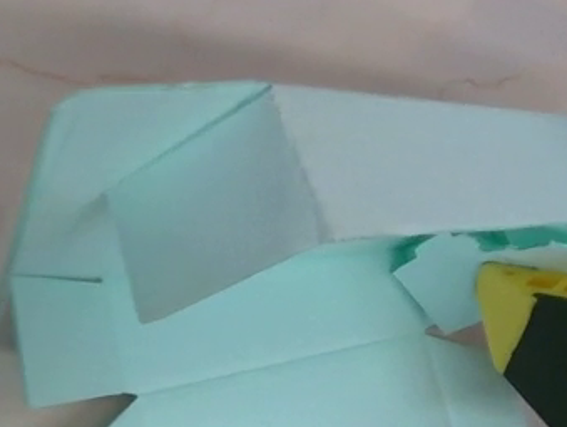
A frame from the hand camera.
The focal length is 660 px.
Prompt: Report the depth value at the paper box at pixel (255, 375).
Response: approximately 9.3 inches

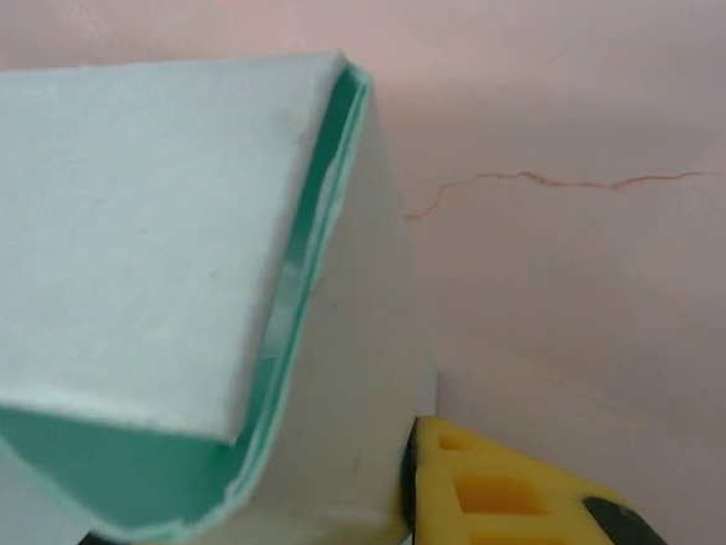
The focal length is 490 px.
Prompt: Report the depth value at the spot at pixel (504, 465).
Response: approximately 2.8 inches

